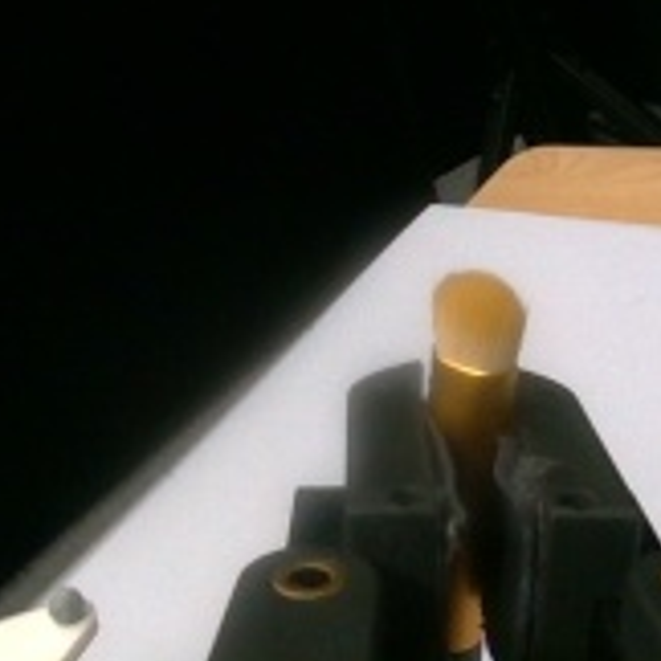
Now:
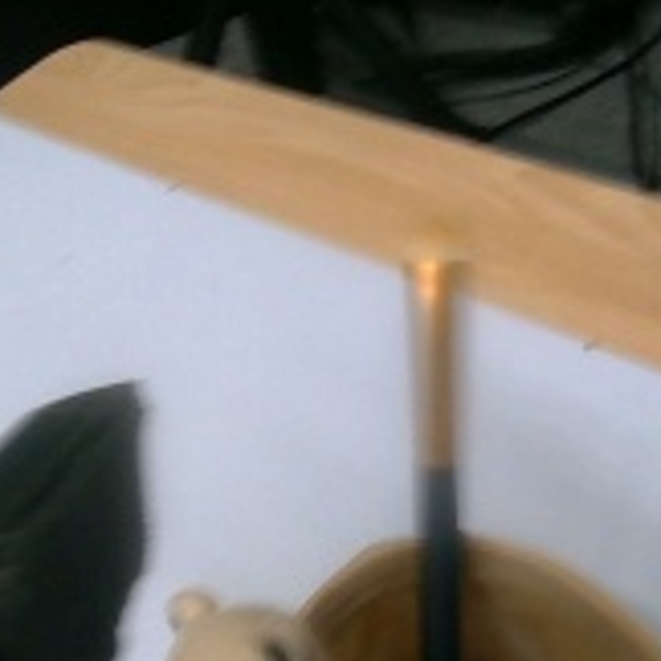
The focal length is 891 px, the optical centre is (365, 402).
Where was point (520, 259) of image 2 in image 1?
out of view
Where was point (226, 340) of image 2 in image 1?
out of view
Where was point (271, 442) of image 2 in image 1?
out of view
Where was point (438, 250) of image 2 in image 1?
out of view
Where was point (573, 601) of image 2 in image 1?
out of view
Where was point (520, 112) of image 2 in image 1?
out of view
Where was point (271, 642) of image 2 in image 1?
out of view
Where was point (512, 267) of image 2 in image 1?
out of view
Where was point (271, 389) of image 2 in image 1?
out of view
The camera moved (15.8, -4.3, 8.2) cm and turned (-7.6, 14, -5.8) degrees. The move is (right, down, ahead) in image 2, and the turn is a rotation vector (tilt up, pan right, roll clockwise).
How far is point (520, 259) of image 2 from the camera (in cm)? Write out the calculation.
In image 1: out of view, so can't triangulate
Depth ~ 35.1 cm
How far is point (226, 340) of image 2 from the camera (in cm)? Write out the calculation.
In image 1: out of view, so can't triangulate
Depth ~ 32.2 cm
